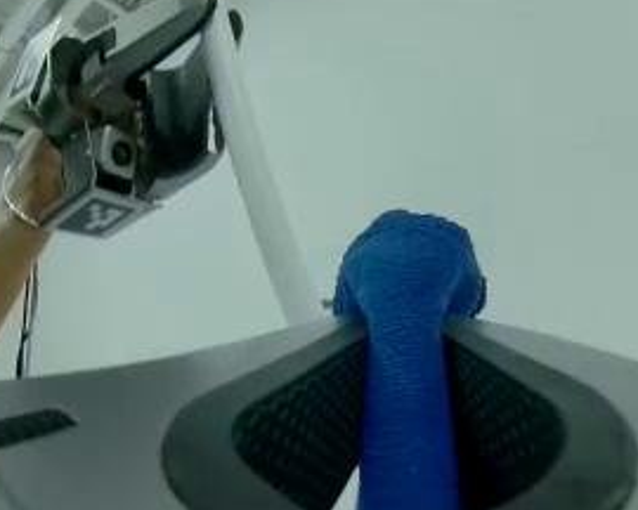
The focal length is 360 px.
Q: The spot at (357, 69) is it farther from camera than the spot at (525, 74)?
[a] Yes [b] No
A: a
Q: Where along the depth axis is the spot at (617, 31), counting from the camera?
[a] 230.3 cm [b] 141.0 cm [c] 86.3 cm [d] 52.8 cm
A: d
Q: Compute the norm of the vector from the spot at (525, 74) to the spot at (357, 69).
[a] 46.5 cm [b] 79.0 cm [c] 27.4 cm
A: a
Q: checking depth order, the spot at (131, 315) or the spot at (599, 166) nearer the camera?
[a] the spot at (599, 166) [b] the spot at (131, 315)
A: a
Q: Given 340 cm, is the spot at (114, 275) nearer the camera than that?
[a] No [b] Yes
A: b
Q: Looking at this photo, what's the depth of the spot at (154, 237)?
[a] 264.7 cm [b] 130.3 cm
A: b
